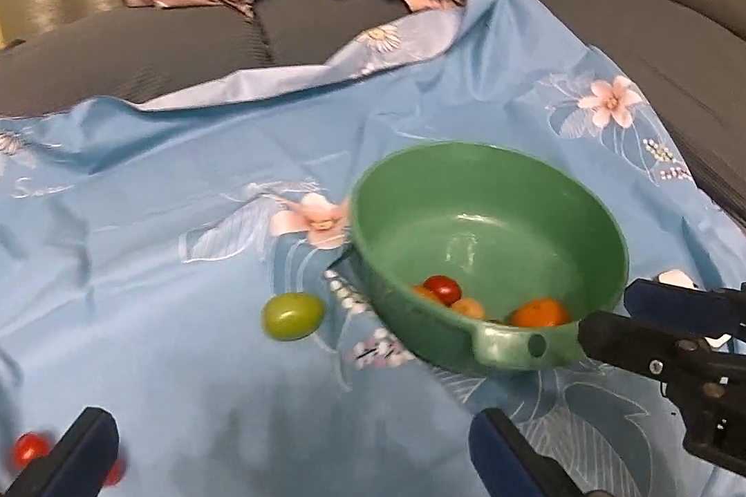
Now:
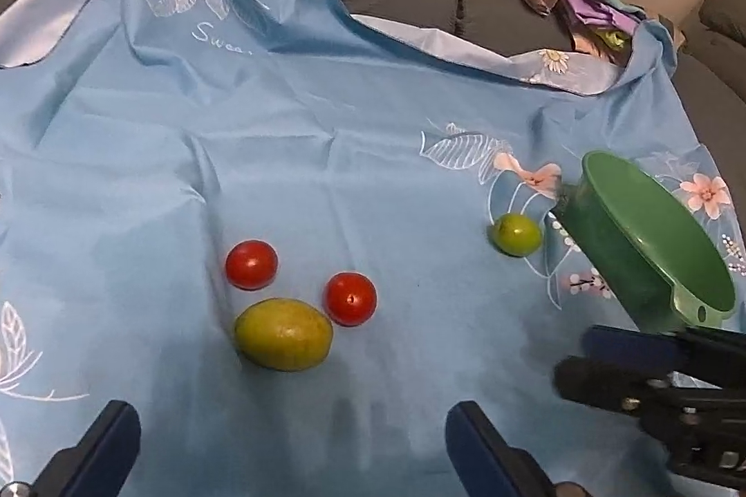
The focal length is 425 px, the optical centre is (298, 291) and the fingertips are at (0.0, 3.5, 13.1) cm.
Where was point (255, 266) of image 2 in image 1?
[29, 458]
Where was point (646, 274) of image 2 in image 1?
[435, 325]
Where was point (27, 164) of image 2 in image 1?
out of view
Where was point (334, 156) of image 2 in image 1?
[99, 307]
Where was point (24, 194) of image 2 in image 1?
out of view
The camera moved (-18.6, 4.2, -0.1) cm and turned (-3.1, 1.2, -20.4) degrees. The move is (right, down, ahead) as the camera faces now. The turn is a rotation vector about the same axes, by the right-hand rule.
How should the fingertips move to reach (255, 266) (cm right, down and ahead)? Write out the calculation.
Match in image 1: (29, 458)
Lens distortion: too large to triangulate
Depth ≈ 22.7 cm
Right of the camera = (x − centre x) × depth / focal length = (255 − 298) × 22.7 / 425 = -2.3 cm
Down from the camera = (y − centre y) × depth / focal length = (266 − 291) × 22.7 / 425 = -1.3 cm
Offset = (right, down, depth) − fingertips = (-2.3, -1.3, 22.7) − (0.0, 3.5, 13.1) = (-2.3, -4.8, 9.6) cm
Between the fingers? no
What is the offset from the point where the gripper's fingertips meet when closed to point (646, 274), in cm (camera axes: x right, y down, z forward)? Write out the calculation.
Match in image 1: (435, 325)
Lens distortion: too large to triangulate
Depth ≈ 22.6 cm
Right of the camera ≈ 24.7 cm
Down from the camera ≈ -1.2 cm
Offset = (right, down, depth) − fingertips = (24.7, -1.2, 22.6) − (0.0, 3.5, 13.1) = (24.7, -4.7, 9.5) cm
Between the fingers? no
